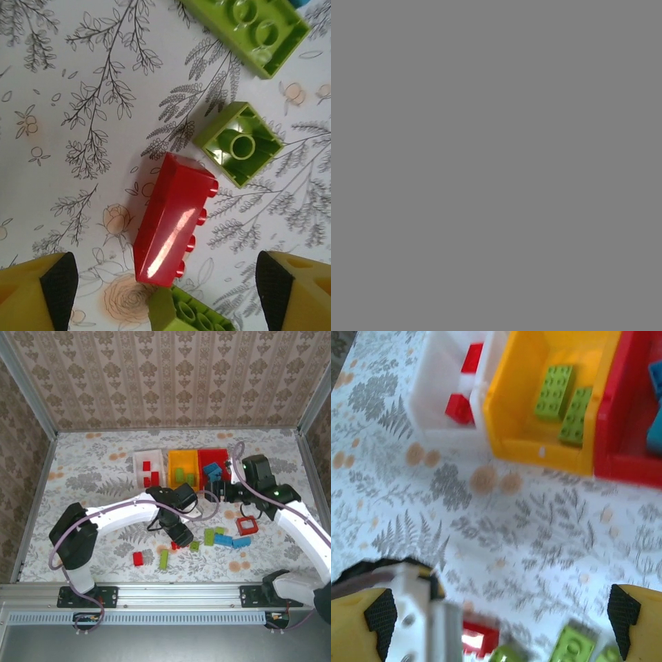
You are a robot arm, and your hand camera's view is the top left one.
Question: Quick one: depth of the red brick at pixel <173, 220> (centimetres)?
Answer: That's 12.9cm.

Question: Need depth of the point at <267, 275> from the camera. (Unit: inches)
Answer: It's roughly 3.3in from the lens.

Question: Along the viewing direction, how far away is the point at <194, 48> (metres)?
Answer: About 0.141m from the camera.

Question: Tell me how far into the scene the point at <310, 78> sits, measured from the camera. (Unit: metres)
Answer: The camera is 0.155m from the point at <310, 78>.

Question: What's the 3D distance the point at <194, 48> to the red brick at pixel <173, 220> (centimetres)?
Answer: I get 8.9cm.

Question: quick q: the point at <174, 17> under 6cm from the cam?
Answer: Nope.

